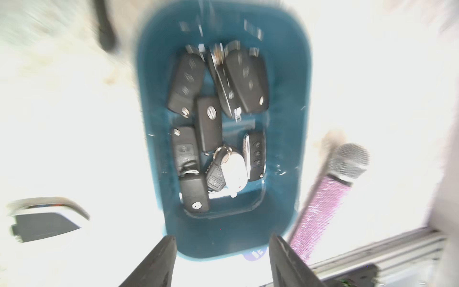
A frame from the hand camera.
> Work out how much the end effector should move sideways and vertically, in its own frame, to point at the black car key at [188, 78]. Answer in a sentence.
Go 3.8 centimeters left and 7.4 centimeters up.
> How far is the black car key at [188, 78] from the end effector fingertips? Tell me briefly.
15.5 centimeters.
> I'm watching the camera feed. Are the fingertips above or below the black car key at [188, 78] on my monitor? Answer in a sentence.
In the photo, the fingertips are below the black car key at [188, 78].
